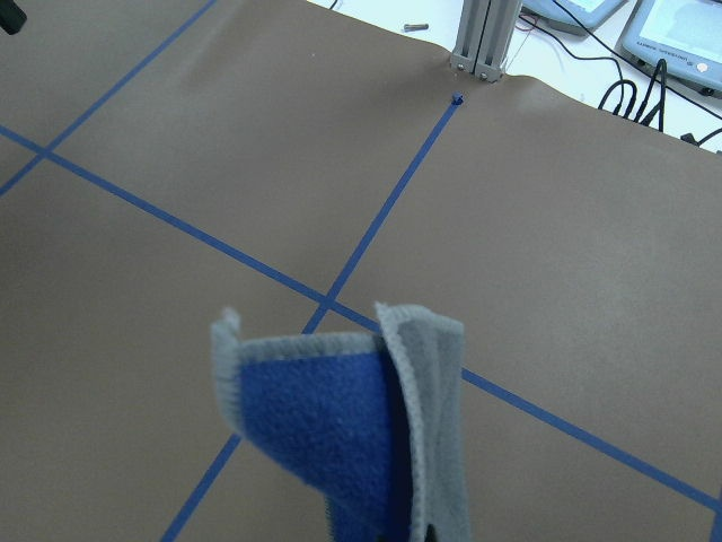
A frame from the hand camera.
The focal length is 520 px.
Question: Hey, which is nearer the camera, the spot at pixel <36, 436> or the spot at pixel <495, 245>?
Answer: spot at pixel <36, 436>

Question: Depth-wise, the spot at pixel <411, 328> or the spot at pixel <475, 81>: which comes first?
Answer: spot at pixel <411, 328>

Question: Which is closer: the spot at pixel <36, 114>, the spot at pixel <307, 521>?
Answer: spot at pixel <307, 521>

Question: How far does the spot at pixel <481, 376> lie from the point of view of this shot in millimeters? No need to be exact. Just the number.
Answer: 497

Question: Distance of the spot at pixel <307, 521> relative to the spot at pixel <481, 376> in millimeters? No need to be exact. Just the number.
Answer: 202

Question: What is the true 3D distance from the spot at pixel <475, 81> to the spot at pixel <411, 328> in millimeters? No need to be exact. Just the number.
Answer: 614

